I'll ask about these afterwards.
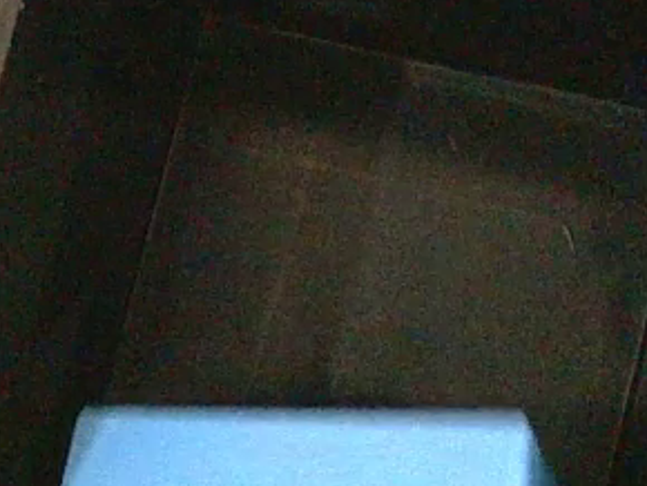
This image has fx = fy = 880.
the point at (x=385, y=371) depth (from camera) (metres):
0.170
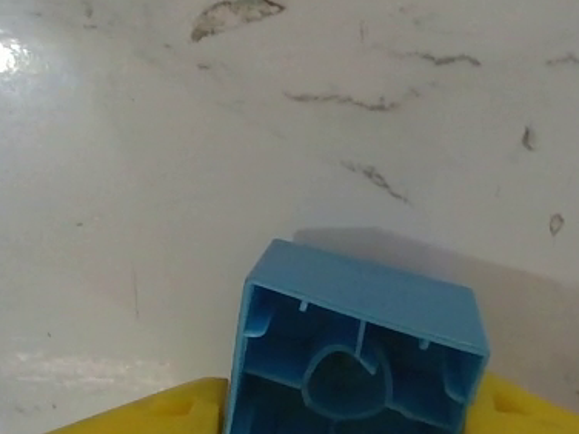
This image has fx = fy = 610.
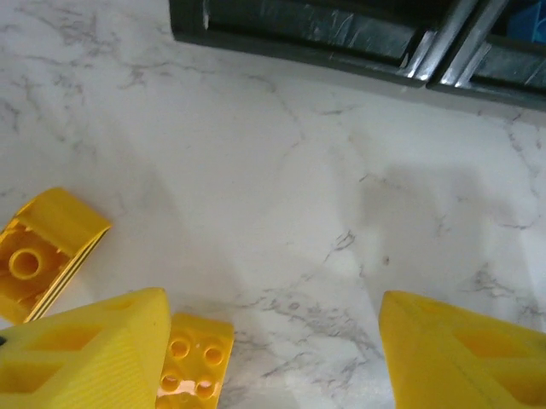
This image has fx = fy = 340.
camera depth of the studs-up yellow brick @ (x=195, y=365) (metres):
0.154
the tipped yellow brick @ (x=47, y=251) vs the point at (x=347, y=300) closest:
tipped yellow brick @ (x=47, y=251)
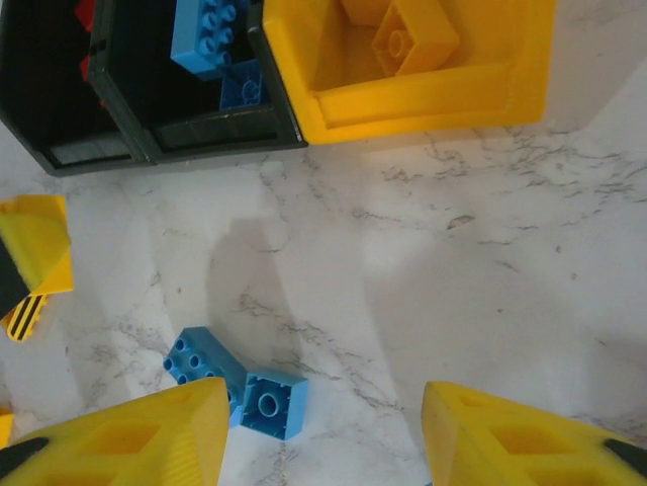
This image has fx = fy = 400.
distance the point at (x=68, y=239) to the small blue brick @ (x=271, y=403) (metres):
0.138
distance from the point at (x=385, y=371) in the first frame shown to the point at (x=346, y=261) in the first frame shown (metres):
0.023
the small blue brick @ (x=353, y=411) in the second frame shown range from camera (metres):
0.084
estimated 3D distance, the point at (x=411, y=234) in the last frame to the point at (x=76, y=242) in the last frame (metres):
0.299
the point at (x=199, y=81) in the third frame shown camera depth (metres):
0.174
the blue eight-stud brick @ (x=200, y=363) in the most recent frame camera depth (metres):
0.247
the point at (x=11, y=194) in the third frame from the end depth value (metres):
0.103
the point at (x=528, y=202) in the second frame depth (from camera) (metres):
0.093
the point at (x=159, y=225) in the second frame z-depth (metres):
0.101
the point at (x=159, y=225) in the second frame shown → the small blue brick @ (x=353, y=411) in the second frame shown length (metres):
0.043
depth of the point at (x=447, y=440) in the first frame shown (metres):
0.116
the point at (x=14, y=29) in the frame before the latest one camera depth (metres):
0.164
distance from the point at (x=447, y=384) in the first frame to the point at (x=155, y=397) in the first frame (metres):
0.057
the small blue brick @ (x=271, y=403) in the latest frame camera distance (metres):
0.230
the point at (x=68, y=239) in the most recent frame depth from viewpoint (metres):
0.185
